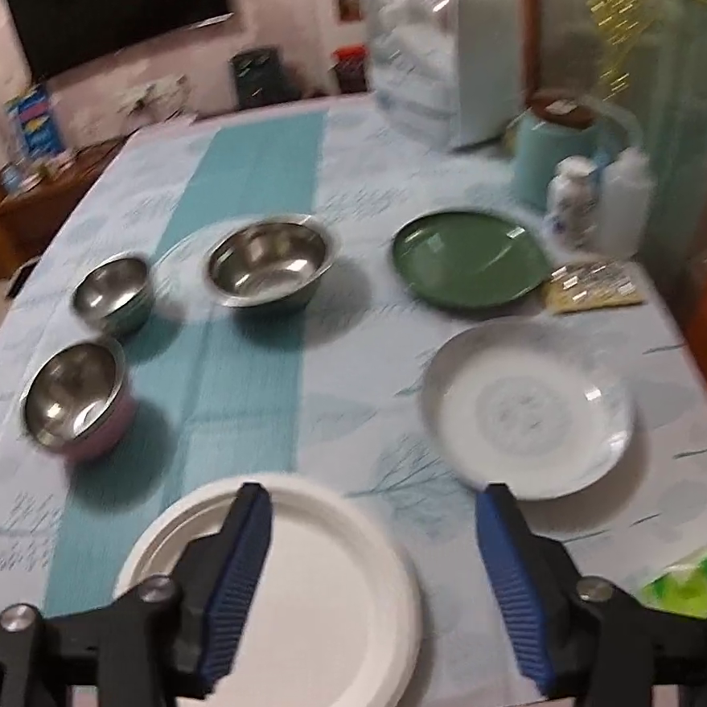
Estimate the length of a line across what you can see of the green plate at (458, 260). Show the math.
True size: about 17.2 cm
Edge pixels: (392, 259), (546, 259)
Size in the image = 546 - 392 = 154 px
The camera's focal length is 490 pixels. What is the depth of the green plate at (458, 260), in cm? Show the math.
Distance from the camera = focal length * true size / size in the image = 490 * 17.2 / 154 = 54.7 cm
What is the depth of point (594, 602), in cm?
7.1
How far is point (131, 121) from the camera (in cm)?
200.9
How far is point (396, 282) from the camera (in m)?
0.536
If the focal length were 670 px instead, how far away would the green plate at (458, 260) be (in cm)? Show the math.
Distance from the camera = focal length * true size / size in the image = 670 * 17.2 / 154 = 74.8 cm
